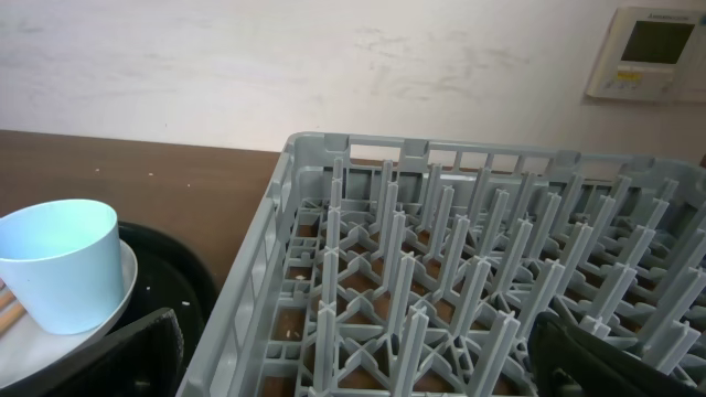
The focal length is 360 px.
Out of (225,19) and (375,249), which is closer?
(375,249)

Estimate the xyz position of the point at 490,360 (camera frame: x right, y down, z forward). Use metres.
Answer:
(0.090, 0.105, 0.228)

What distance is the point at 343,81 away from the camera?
0.571 m

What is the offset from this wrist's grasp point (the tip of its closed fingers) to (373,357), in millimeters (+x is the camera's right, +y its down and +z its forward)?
(18, 85, 171)

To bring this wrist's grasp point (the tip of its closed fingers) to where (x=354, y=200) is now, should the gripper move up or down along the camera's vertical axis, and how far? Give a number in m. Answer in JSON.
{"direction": "up", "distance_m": 0.031}

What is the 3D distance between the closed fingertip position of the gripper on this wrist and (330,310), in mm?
115

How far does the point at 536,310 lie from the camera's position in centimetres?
28.3

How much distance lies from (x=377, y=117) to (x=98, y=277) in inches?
17.87

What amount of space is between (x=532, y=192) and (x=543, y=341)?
1.299 ft

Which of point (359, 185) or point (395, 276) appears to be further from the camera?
point (359, 185)

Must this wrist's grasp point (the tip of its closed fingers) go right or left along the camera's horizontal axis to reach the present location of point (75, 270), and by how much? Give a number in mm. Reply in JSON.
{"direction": "left", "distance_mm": 184}

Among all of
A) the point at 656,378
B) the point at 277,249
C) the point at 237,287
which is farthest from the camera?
the point at 277,249

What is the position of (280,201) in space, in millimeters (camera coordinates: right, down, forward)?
(-62, 4, 323)

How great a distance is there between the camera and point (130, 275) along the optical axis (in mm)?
287

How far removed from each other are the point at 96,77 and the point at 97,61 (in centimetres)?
2.8

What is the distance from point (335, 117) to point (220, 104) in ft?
0.643

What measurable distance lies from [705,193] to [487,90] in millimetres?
299

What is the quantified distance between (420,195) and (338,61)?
256mm

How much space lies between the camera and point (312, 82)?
0.575 meters

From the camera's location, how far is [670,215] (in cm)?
44.3

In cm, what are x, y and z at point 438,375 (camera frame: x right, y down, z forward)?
(6.5, 13.0, 26.0)

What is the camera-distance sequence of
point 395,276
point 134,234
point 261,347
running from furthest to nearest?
point 134,234
point 395,276
point 261,347

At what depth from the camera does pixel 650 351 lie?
0.258 m

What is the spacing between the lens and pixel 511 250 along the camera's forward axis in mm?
327

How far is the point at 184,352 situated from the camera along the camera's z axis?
0.889 feet

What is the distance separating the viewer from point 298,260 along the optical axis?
0.362 meters

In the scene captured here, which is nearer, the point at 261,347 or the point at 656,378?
the point at 656,378
